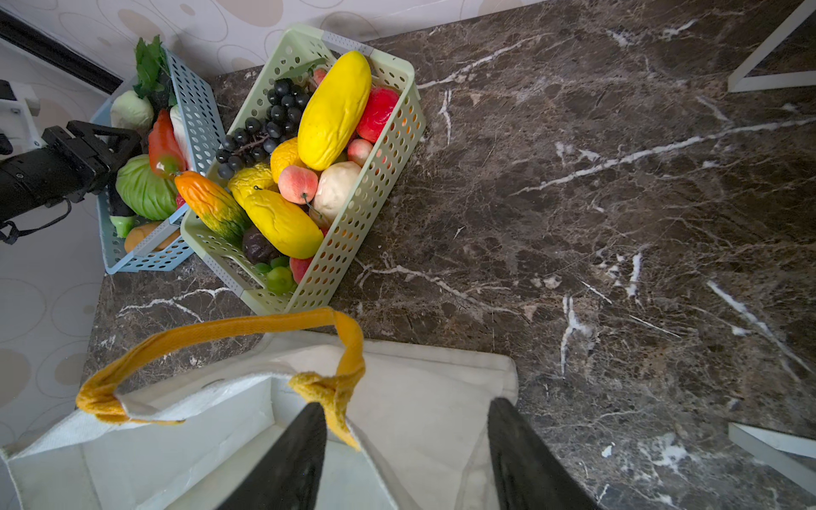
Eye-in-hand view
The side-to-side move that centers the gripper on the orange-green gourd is 23.2 cm left.
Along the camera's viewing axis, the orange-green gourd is 34.4 cm out.
